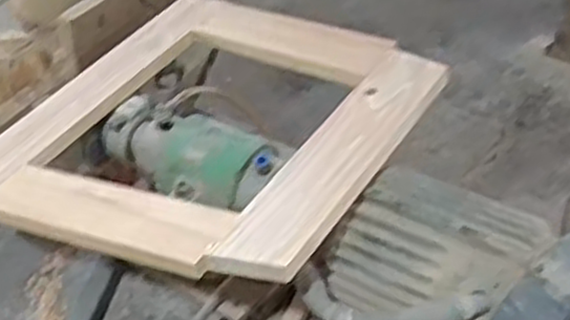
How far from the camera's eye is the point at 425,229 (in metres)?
0.776

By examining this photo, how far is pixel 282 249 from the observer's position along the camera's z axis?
717mm

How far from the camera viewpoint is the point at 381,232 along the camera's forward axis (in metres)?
0.788

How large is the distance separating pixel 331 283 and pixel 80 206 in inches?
10.39

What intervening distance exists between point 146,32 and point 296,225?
0.409 meters

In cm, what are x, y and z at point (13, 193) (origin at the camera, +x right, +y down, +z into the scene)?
(-29.0, 3.6, 83.9)

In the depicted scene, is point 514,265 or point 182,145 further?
point 182,145

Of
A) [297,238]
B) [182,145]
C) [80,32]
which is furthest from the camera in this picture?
[80,32]

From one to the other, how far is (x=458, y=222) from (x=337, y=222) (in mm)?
113

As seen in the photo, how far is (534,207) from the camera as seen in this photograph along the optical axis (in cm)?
217.9

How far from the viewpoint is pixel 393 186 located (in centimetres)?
80.8

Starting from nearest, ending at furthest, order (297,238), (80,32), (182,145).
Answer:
(297,238) → (182,145) → (80,32)

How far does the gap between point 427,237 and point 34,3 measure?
827 mm

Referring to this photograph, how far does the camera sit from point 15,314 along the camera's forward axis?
3.274ft

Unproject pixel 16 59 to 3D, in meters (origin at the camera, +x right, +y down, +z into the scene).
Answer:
(-0.383, -0.144, 1.117)

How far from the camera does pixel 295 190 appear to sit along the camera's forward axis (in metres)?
0.778

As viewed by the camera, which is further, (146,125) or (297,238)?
(146,125)

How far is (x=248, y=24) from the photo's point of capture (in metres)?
1.051

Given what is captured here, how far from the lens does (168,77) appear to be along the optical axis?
1381mm

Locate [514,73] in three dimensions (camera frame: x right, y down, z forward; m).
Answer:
(0.735, -0.278, 2.662)

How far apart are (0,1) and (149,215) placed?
0.733 m

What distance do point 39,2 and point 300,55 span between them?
1.773 feet

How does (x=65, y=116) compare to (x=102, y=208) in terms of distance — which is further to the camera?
(x=65, y=116)
